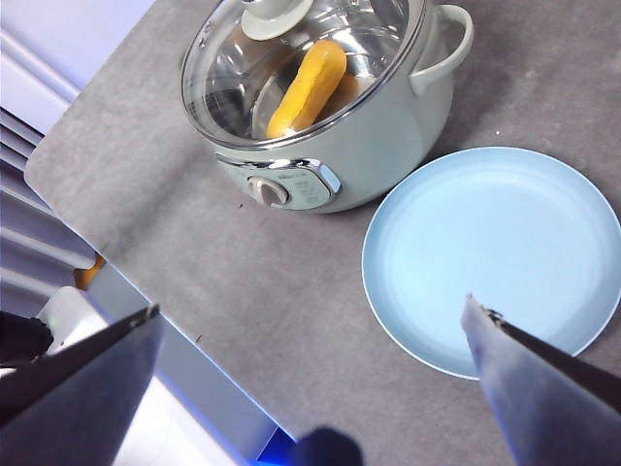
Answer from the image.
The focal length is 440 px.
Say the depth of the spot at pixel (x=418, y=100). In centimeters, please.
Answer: Maybe 36.1cm.
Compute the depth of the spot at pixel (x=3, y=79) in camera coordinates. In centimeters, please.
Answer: Roughly 120.0cm.
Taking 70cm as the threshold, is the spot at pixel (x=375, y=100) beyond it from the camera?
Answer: No
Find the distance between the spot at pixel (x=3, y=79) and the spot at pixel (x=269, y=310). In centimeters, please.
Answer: 122.0cm or so.
